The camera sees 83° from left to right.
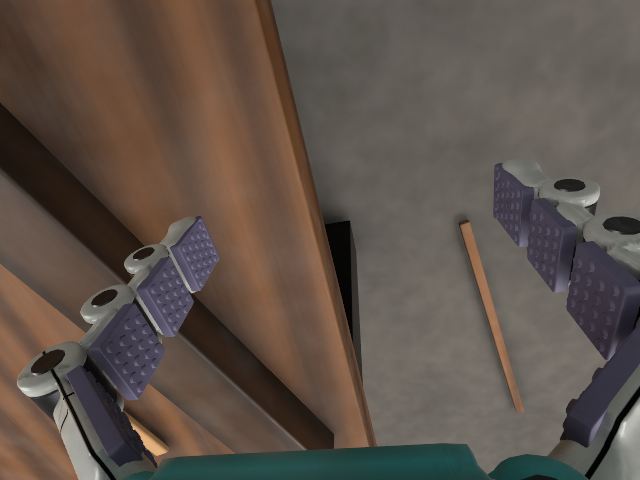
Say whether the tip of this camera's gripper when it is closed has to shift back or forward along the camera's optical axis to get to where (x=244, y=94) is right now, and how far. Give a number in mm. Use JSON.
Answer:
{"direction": "forward", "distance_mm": 27}

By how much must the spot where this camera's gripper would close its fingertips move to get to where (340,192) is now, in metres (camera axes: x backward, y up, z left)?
(-0.496, 0.074, -0.027)

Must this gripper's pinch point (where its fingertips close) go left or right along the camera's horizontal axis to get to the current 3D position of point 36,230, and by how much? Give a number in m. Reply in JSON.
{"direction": "left", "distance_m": 0.151}

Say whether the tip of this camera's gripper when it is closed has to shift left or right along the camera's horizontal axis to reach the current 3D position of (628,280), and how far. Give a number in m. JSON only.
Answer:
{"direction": "right", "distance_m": 0.053}

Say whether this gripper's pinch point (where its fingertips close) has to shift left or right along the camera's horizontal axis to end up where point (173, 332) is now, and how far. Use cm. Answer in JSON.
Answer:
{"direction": "left", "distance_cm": 5.9}

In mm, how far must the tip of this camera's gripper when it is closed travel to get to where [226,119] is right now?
82

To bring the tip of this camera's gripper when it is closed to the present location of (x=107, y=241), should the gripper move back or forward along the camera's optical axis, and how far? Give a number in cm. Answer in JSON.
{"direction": "forward", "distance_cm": 5.0}

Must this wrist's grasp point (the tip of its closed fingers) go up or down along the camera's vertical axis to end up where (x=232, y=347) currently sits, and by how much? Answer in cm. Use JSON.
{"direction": "down", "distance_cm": 8.2}

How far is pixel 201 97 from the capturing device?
0.178 meters

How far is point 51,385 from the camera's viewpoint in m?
0.086

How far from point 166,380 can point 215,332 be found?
42 millimetres

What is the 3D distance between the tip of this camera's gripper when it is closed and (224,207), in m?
0.086

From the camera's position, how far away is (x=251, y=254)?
0.723 feet

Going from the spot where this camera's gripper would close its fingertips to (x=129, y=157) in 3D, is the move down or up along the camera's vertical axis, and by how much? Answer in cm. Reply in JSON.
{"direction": "up", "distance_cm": 3.4}

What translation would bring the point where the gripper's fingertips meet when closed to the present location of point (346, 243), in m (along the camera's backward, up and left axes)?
(-0.447, -0.016, -0.034)

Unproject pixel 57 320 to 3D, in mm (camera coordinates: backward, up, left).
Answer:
(-257, -57, 186)

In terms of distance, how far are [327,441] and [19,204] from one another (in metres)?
0.257

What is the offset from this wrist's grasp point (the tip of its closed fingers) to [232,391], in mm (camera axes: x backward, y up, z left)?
(-84, -107, 65)

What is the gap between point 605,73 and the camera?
0.530 meters

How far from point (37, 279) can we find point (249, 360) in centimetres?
13.4
